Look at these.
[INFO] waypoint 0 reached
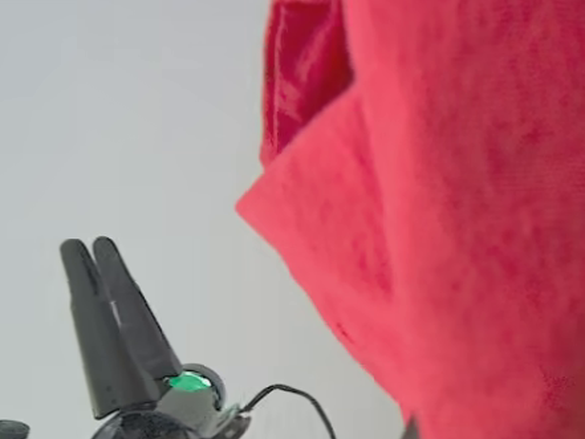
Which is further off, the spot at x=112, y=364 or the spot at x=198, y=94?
the spot at x=198, y=94
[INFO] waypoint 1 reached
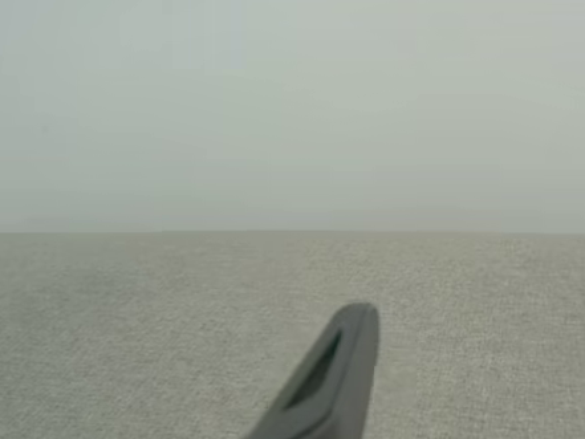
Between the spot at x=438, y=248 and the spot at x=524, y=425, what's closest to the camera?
the spot at x=524, y=425
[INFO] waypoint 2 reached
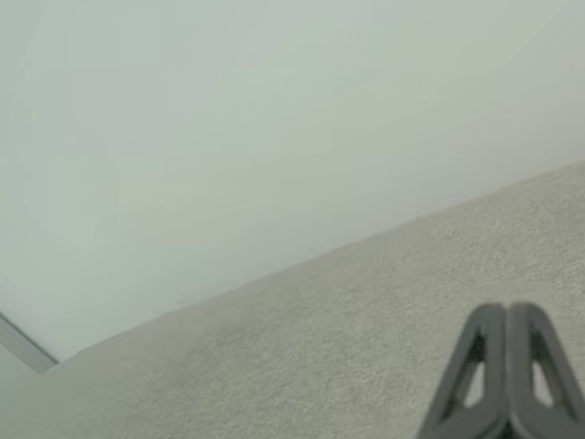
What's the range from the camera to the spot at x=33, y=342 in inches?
approx. 43.4 inches
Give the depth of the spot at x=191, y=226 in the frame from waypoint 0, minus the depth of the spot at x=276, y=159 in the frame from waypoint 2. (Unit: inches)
5.5 inches
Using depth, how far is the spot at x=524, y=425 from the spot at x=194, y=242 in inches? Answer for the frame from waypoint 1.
approx. 13.9 inches
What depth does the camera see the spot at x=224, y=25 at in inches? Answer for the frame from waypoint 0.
approx. 36.7 inches
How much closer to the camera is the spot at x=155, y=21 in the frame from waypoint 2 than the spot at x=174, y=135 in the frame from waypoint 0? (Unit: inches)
8.4 inches
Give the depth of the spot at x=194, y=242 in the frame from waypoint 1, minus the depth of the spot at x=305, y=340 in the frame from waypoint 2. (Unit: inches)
5.3 inches
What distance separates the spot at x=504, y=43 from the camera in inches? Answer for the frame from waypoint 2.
approx. 22.8 inches
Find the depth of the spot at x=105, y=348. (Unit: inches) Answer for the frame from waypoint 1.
approx. 17.0 inches
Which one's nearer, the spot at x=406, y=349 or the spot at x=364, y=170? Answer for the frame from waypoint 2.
the spot at x=406, y=349
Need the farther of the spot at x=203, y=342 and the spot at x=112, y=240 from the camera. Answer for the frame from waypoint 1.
the spot at x=112, y=240
